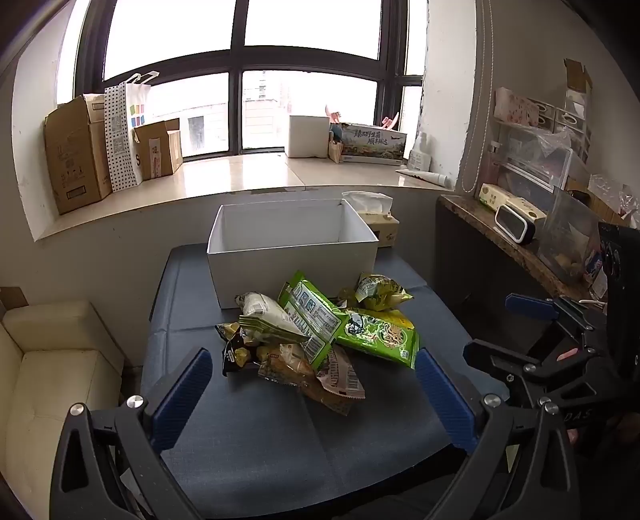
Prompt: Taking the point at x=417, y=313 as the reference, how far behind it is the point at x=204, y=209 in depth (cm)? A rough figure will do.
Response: 11

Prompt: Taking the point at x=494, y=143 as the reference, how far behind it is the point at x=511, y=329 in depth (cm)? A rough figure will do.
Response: 42

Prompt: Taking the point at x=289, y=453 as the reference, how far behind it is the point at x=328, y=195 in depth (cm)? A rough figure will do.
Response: 40

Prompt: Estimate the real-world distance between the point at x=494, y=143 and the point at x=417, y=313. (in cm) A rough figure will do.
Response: 73

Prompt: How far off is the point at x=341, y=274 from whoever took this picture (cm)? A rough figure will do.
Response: 44

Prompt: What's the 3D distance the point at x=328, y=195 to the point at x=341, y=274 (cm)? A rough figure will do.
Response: 30

